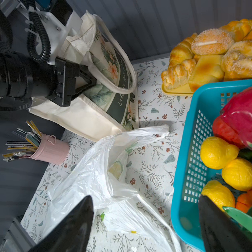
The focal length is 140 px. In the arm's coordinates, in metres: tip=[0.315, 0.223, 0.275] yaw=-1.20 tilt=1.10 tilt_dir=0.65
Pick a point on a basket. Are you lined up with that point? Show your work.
Basket: pixel (181, 170)
Spot straight below the gripper: (204, 212)
Error right in the image ≈ -0.010 m
Error up in the image ≈ 0.057 m
Image right, in the arm's axes = (cos(yaw), sin(yaw)) = (cos(-1.20), sin(-1.20)) = (0.362, -0.932)
Image up, in the arm's axes = (-sin(yaw), cos(yaw)) = (0.932, 0.362)
Move = error right · image right + error up · image up = -0.010 · (0.362, -0.932) + 0.057 · (0.932, 0.362) = (0.050, 0.030) m
Target = tip + move = (0.315, 0.223) + (0.050, 0.030) = (0.365, 0.253) m
Length of the move = √(0.050² + 0.030²) = 0.058 m
Lined up (within 0.02 m)? 0.058 ≥ 0.02, so no
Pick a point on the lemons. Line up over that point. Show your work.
Lemons: pixel (217, 152)
Spot straight below the gripper: (204, 212)
Error right in the image ≈ 0.052 m
Error up in the image ≈ 0.083 m
Image right, in the arm's axes = (cos(yaw), sin(yaw)) = (cos(-1.20), sin(-1.20)) = (0.362, -0.932)
Image up, in the arm's axes = (-sin(yaw), cos(yaw)) = (0.932, 0.362)
Move = error right · image right + error up · image up = 0.052 · (0.362, -0.932) + 0.083 · (0.932, 0.362) = (0.096, -0.018) m
Target = tip + move = (0.315, 0.223) + (0.096, -0.018) = (0.411, 0.205) m
Length of the move = √(0.096² + (-0.018)²) = 0.098 m
Lined up before moving (within 0.02 m)? 0.098 ≥ 0.02, so no
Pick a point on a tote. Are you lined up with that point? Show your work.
Tote: pixel (83, 118)
Spot straight below the gripper: (204, 212)
Error right in the image ≈ -0.203 m
Error up in the image ≈ 0.174 m
Image right, in the arm's axes = (cos(yaw), sin(yaw)) = (cos(-1.20), sin(-1.20)) = (0.362, -0.932)
Image up, in the arm's axes = (-sin(yaw), cos(yaw)) = (0.932, 0.362)
Move = error right · image right + error up · image up = -0.203 · (0.362, -0.932) + 0.174 · (0.932, 0.362) = (0.089, 0.252) m
Target = tip + move = (0.315, 0.223) + (0.089, 0.252) = (0.404, 0.475) m
Length of the move = √(0.089² + 0.252²) = 0.267 m
Lined up (within 0.02 m)? 0.267 ≥ 0.02, so no
